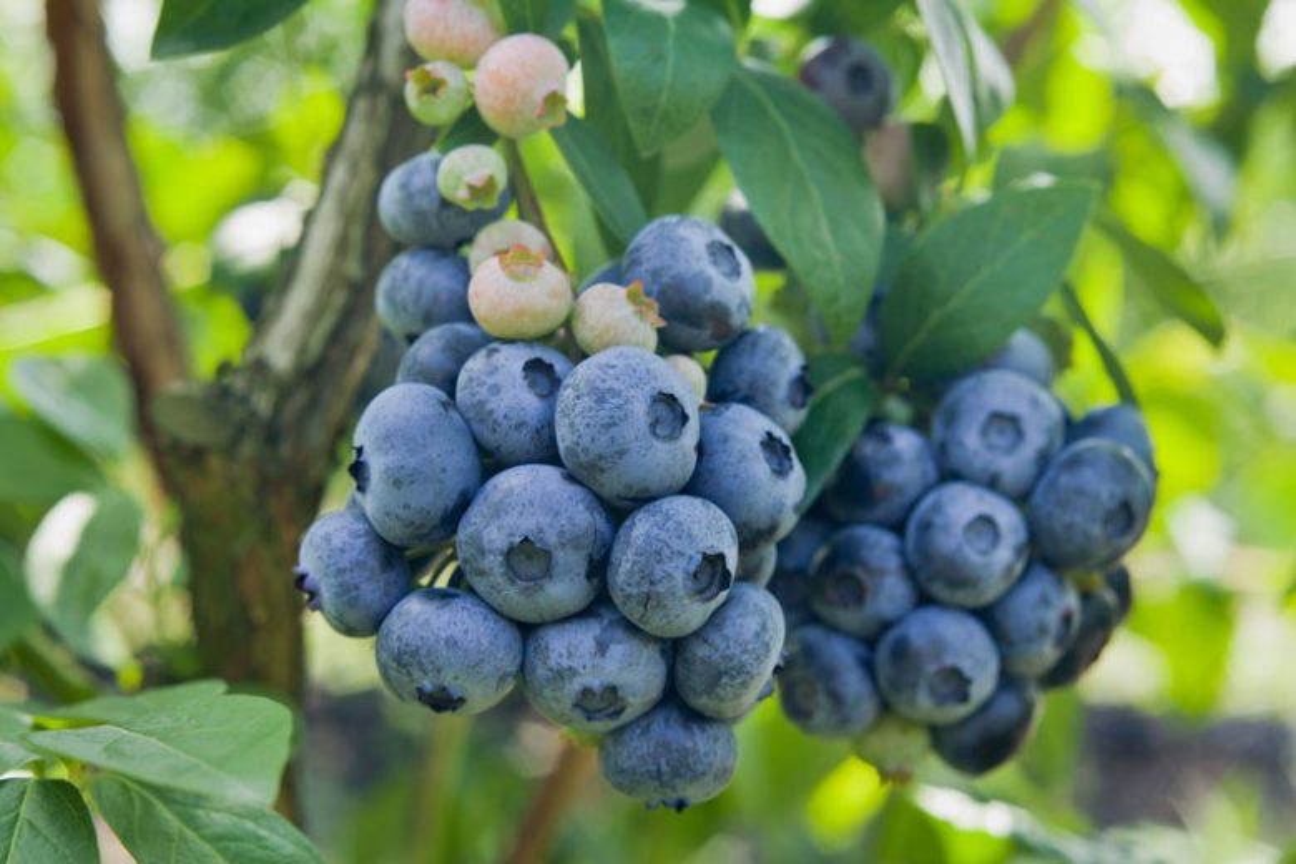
Say how far the unripe green blueberry near x=522, y=85 is from the green leaf near x=805, y=190. Give it in metres. Digits only.
0.042
For this image, determine the depth of the unripe green blueberry near x=522, y=85. Give it in metres. Digits only.
0.241
Quick one: depth of the pink unripe blueberry near x=519, y=294? Give it in metres. Digits only.
0.227
which is nearer, the green leaf near x=805, y=190 or the ripe blue blueberry near x=414, y=464
ripe blue blueberry
Quick one: depth of the blueberry cluster near x=964, y=567? Give it in metres. Digits only.
0.261
Find the depth of pixel x=693, y=245. Give it in metres. Digits only.
0.239
Which one is closer to the lens, pixel x=261, y=416 or pixel x=486, y=426, in this image?
pixel x=486, y=426
Quick one: depth of pixel x=339, y=313? Give it in metres. Digits only.
0.296
